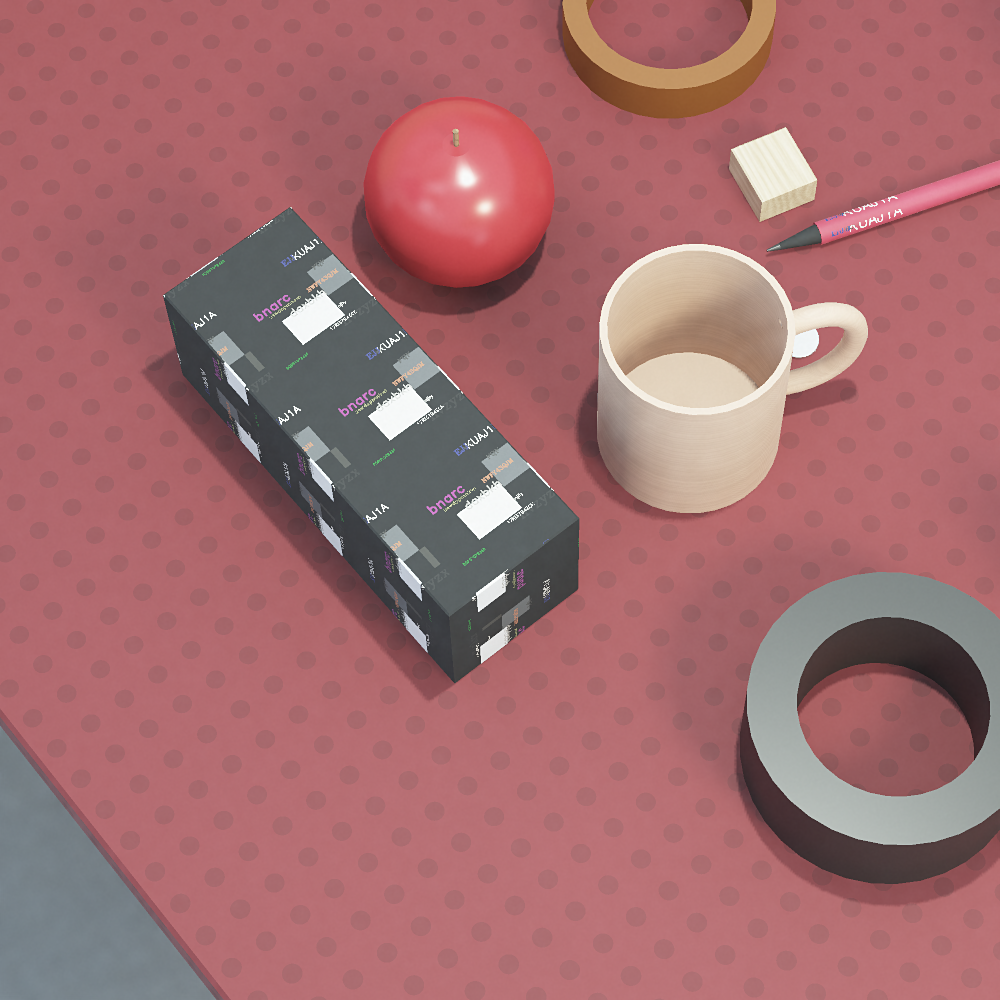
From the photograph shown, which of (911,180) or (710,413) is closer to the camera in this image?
(710,413)

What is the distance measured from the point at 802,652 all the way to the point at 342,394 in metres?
0.213

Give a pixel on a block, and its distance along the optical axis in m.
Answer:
(772, 174), 1.264 m

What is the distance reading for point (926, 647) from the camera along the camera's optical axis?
115.5 cm

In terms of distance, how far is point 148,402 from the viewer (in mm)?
1241

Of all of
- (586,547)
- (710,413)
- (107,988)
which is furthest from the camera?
(107,988)

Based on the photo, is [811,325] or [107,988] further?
[107,988]

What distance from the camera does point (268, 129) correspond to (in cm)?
130.1

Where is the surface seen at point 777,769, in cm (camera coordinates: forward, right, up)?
(111.1, 10.8, -10.5)

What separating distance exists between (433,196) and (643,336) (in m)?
0.108

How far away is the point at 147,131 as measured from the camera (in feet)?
4.270

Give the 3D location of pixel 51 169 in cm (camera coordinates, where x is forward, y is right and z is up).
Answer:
(129.3, -20.4, 15.0)

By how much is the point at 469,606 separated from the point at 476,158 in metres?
0.202

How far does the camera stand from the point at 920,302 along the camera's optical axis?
125.5 centimetres

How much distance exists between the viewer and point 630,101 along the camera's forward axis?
1.293m

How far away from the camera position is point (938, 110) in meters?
1.299

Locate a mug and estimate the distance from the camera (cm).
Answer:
(703, 358), 124.1 cm

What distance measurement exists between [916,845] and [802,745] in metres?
0.059

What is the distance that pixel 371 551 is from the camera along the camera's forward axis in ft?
3.796
